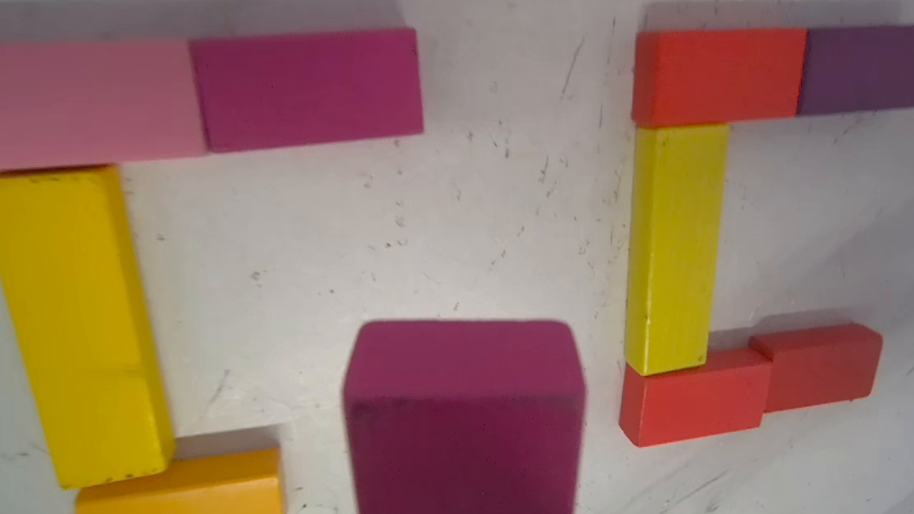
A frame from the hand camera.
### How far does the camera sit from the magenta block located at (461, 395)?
6.3 centimeters

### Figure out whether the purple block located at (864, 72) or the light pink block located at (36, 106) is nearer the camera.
the light pink block

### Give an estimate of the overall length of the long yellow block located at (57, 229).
9.0 centimeters

